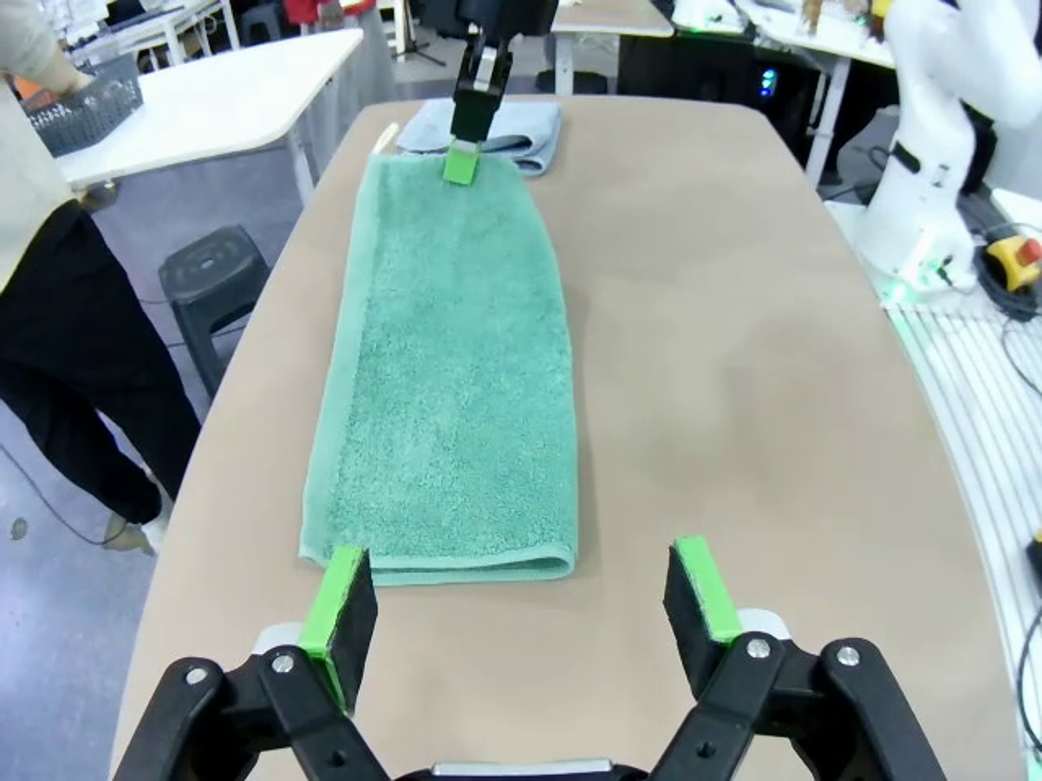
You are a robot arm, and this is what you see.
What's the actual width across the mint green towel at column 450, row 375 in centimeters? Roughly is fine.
About 19 cm across.

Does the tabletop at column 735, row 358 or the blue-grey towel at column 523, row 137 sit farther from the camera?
The blue-grey towel is the more distant one.

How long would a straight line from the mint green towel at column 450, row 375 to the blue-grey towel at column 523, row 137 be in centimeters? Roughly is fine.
Just about 36 cm.

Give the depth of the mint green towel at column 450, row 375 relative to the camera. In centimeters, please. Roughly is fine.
About 44 cm from the camera.

